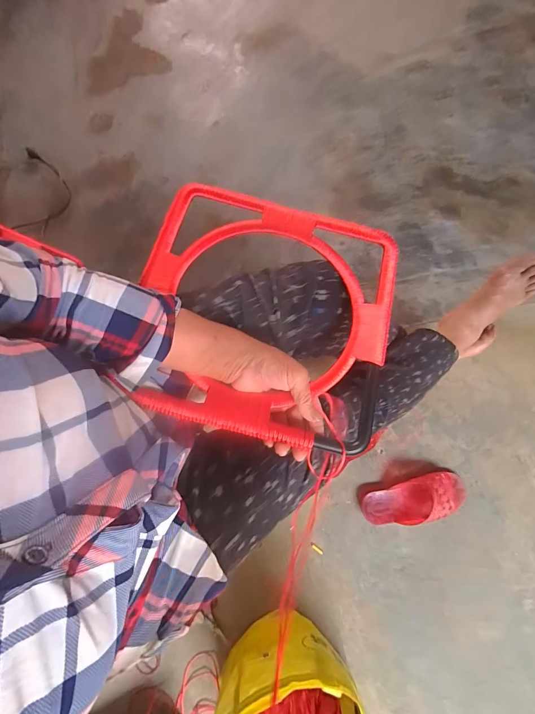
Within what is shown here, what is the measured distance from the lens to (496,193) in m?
1.010

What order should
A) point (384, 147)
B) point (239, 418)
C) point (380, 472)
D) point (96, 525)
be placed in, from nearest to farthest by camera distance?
1. point (96, 525)
2. point (239, 418)
3. point (380, 472)
4. point (384, 147)

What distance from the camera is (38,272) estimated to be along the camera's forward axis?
29.2cm

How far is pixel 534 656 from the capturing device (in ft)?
2.059

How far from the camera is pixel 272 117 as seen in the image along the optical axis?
3.588ft

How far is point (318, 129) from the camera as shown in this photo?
1091 mm

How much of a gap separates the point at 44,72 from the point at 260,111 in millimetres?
767

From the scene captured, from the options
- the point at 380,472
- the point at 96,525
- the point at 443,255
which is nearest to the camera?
the point at 96,525

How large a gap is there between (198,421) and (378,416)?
0.310 m

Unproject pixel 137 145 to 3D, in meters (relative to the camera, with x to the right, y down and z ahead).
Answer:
(-0.474, -0.771, 1.155)

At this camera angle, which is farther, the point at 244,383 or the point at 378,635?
the point at 378,635

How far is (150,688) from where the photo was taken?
23.99 inches

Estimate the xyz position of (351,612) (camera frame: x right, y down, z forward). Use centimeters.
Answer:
(17.0, 51.8, 64.2)

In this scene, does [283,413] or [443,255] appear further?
[443,255]

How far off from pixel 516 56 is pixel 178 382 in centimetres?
168.9

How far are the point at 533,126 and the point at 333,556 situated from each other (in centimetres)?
150.2

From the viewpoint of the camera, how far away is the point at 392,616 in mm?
645

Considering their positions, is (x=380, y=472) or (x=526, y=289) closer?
(x=526, y=289)

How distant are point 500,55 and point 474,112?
254 mm

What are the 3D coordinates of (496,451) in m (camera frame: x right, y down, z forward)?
(0.534, 0.221, 0.738)

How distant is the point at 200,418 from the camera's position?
0.368 meters

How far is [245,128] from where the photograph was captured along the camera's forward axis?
41.73 inches

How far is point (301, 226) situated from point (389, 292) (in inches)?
6.30
